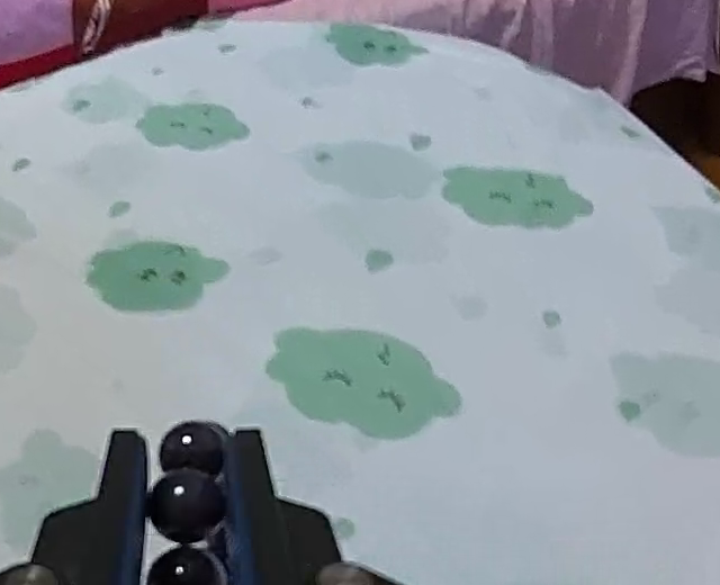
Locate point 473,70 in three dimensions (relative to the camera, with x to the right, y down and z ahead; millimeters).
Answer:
(72, -130, 396)

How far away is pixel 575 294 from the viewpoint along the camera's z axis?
0.27 meters

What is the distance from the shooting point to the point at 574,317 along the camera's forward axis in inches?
10.28

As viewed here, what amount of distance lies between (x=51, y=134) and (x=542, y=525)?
35.0 cm

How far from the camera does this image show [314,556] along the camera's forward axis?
8.8cm

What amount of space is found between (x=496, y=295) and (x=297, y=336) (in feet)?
0.27

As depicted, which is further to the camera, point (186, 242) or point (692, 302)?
point (186, 242)

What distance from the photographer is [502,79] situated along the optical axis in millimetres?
387

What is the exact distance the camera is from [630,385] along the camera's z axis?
0.773ft

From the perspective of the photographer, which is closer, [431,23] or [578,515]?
[578,515]

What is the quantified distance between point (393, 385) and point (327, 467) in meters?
0.04

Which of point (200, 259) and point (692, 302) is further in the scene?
point (200, 259)

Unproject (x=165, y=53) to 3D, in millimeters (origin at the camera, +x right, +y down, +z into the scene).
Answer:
(-128, -166, 441)

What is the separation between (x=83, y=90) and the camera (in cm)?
41.8

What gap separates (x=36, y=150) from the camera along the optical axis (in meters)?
0.38

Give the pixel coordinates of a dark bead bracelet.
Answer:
[190, 568]

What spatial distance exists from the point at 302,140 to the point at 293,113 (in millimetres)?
29

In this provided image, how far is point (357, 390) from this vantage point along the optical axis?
0.802 ft
